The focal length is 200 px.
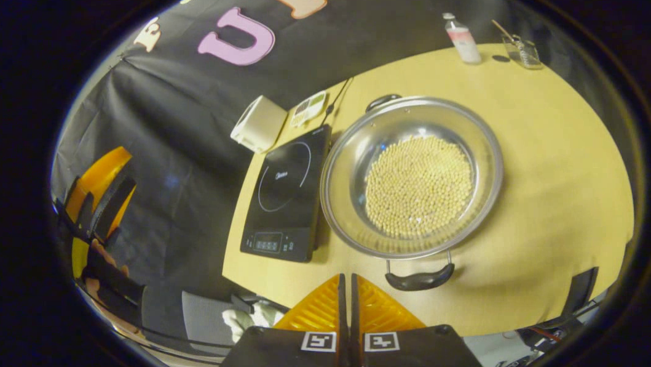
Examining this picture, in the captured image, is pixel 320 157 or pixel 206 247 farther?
pixel 206 247

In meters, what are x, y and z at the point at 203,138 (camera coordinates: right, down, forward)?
(-0.600, -0.256, 0.813)

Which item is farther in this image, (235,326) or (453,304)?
(235,326)

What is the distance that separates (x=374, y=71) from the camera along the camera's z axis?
57.6 centimetres

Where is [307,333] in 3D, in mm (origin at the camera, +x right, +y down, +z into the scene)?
(-10, 71, 60)

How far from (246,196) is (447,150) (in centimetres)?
68.1

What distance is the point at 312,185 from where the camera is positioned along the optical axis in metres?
0.380

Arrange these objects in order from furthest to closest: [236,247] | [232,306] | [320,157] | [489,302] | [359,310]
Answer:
[232,306] > [236,247] > [320,157] > [489,302] > [359,310]

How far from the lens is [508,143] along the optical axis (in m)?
0.206

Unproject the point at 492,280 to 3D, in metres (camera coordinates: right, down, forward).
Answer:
(0.207, 0.135, 0.150)

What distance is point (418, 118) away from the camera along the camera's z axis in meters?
0.288

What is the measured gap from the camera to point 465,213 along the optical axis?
20.4 cm

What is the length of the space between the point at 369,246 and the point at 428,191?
126mm

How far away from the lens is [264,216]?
0.452 m

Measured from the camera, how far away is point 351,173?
1.105ft

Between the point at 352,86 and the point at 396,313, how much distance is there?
0.698 meters

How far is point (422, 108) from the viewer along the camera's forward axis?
27.2cm

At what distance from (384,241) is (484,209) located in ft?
0.457

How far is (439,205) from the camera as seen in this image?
0.241 meters

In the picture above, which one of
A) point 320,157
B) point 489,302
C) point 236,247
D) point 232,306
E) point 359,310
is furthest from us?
point 232,306

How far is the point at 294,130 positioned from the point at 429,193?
551 mm

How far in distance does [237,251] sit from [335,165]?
51.0 cm
